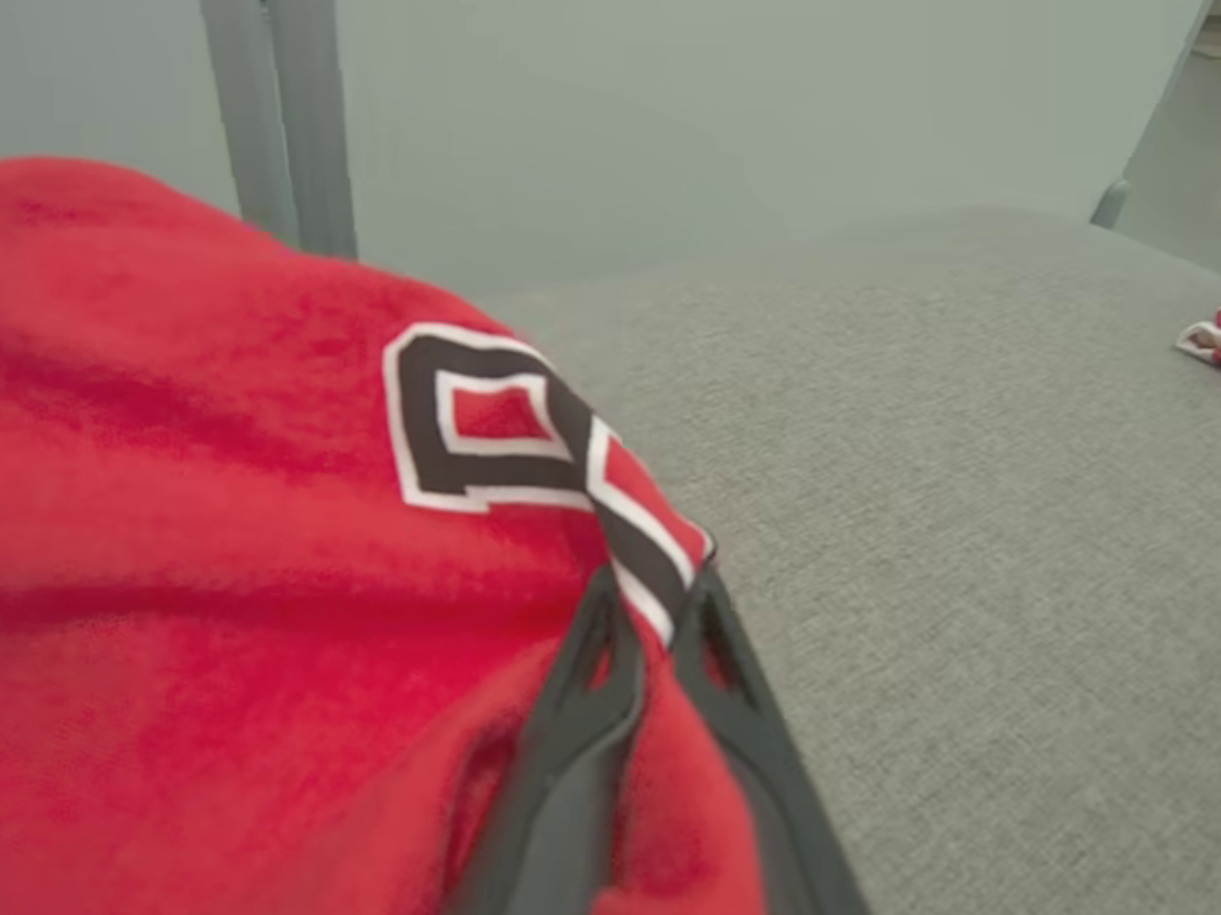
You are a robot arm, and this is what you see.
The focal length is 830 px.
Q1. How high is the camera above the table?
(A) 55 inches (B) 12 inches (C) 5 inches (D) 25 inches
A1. C

